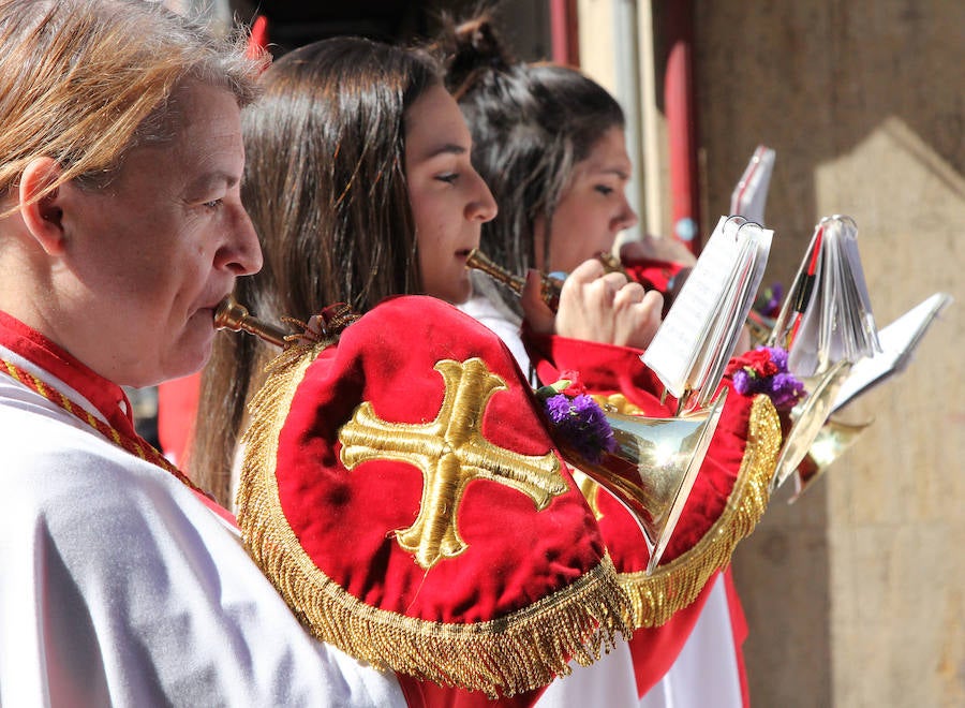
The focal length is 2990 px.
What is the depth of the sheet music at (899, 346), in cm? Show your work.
Edge pixels: (832, 412), (951, 297)
Real size ~ 14.4 cm
Size in pixels = sqrt((951 - 832)**2 + (412 - 297)**2) = 165 px
Depth = focal length * real size / size in pixels = 2990 * 14.4 / 165 = 260.9 cm
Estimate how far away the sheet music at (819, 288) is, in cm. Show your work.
Edge pixels: (824, 217), (824, 373)
Real size ~ 12.5 cm
Size in pixels = 373 - 217 = 156 px
Depth = focal length * real size / size in pixels = 2990 * 12.5 / 156 = 239.6 cm
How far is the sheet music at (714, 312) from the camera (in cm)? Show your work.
Edge pixels: (754, 222), (669, 393)
Real size ~ 13.0 cm
Size in pixels = sqrt((754 - 669)**2 + (393 - 222)**2) = 191 px
Depth = focal length * real size / size in pixels = 2990 * 13.0 / 191 = 203.5 cm
